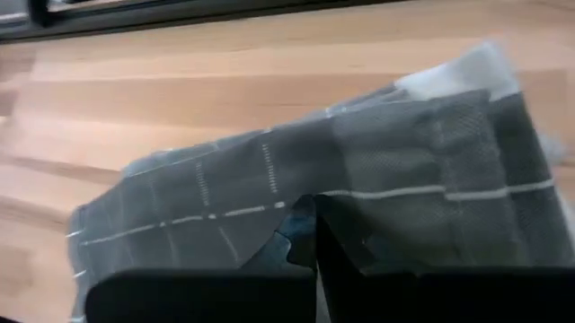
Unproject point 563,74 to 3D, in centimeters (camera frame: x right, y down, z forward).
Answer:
(15.1, -4.6, 15.7)

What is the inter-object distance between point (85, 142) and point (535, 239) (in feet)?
1.150

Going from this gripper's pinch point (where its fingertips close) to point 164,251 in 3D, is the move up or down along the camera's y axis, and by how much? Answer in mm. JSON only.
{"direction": "down", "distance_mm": 30}

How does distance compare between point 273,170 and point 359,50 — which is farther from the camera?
point 359,50

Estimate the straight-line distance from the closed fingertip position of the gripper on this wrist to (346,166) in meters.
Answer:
0.026

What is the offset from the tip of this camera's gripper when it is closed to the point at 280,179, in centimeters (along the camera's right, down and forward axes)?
(-1.3, -0.9, 2.3)

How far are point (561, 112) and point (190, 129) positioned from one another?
0.806 feet

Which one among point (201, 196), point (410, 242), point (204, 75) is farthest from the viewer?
point (204, 75)

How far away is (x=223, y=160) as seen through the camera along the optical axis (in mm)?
143

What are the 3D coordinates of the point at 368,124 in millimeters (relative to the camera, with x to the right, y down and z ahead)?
(34, -15, 121)

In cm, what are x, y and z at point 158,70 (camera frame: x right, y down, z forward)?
(-12.0, -8.4, 27.4)

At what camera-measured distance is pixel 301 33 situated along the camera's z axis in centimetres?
22.4

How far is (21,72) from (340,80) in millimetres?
408

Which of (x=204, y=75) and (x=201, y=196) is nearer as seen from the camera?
(x=201, y=196)

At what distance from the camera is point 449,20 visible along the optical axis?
18.5 cm

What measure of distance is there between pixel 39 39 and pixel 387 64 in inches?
16.63

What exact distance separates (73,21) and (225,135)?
253 millimetres

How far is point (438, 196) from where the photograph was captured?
11.4 centimetres

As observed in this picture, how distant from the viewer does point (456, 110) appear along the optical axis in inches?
4.42

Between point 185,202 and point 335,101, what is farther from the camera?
point 335,101

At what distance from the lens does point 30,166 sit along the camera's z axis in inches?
12.47

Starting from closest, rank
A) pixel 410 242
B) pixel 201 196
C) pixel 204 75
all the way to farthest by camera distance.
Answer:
1. pixel 410 242
2. pixel 201 196
3. pixel 204 75

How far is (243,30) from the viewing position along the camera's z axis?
9.66 inches

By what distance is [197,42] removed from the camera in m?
0.262

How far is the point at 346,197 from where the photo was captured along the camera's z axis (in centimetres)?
12.3

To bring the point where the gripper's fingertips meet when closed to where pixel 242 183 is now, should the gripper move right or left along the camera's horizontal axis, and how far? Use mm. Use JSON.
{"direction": "left", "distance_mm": 31}

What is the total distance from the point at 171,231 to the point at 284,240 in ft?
0.336
